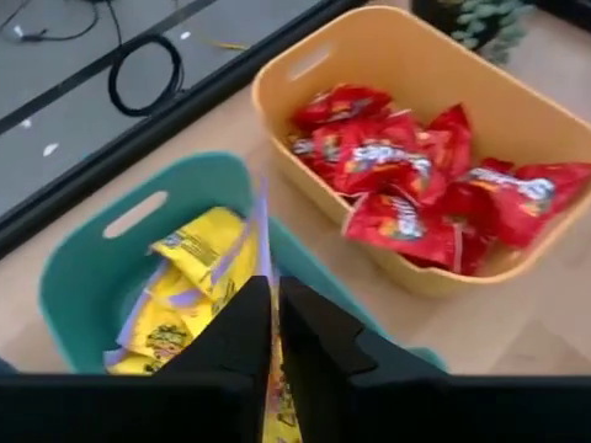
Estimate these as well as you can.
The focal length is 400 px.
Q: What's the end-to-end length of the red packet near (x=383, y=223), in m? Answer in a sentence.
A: From one end to the other, the red packet near (x=383, y=223) is roughly 0.062 metres.
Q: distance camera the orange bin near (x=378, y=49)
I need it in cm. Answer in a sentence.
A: The depth of the orange bin near (x=378, y=49) is 32.3 centimetres.
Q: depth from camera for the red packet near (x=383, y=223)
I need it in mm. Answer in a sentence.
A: Measured from the camera, the red packet near (x=383, y=223) is 244 millimetres away.
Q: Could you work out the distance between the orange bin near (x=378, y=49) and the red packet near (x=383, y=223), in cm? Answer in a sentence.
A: From the orange bin near (x=378, y=49) to the red packet near (x=383, y=223) it is 16.4 centimetres.
